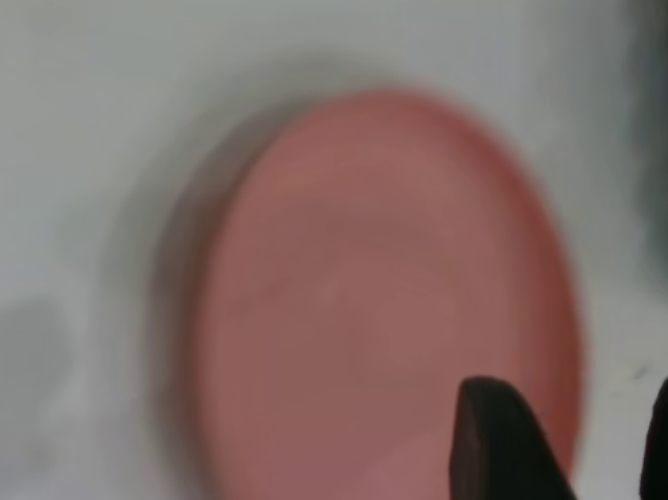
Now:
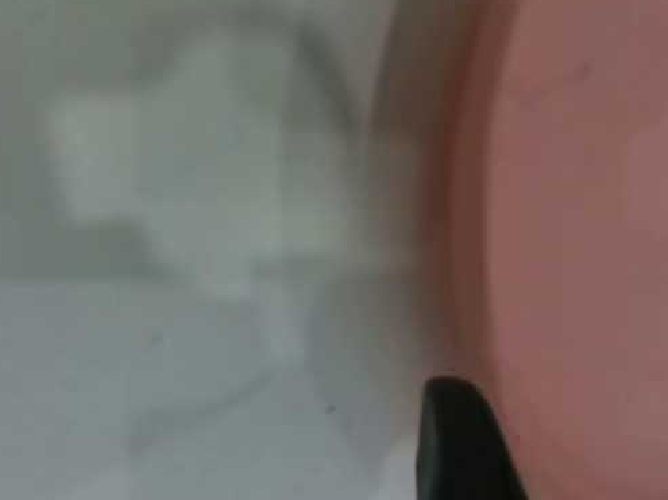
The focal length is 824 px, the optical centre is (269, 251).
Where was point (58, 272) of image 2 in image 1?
out of view
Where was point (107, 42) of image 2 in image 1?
out of view
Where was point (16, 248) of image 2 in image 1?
out of view
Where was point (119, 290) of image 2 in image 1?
out of view
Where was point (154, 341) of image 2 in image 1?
[8, 482]
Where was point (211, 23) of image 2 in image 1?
[42, 278]
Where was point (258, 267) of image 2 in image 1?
[76, 427]
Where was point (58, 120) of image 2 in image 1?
out of view
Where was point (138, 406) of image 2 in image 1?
out of view
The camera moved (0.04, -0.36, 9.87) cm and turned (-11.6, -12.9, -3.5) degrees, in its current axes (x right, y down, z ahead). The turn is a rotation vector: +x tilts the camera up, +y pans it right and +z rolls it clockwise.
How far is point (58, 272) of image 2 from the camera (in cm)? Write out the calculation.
In image 1: out of view, so can't triangulate
Depth by eye ≈ 13.8 cm
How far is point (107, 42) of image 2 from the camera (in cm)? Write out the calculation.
In image 1: out of view, so can't triangulate
Depth by eye ≈ 13.6 cm
